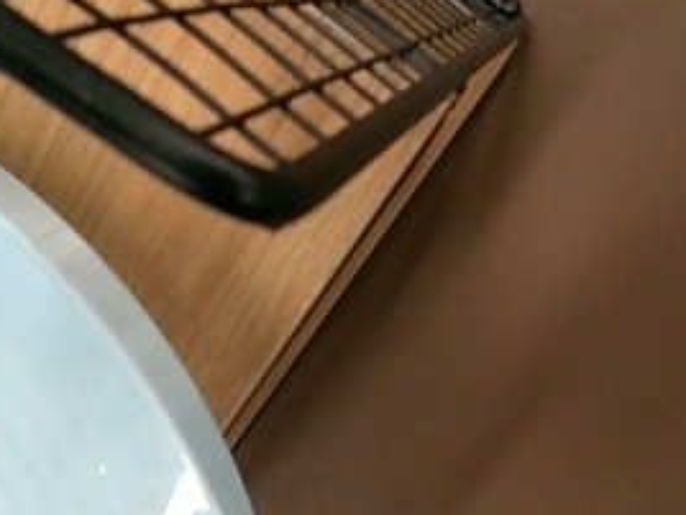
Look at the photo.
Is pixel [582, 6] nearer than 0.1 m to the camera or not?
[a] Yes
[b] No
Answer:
b
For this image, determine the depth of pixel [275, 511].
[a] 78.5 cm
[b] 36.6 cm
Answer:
b
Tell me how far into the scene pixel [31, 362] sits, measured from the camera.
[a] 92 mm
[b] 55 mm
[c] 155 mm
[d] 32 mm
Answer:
c
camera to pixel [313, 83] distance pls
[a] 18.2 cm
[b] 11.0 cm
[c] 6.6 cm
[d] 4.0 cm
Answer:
b
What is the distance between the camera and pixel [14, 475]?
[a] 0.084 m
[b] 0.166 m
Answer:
b
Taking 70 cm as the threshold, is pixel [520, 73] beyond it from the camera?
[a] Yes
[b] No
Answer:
b
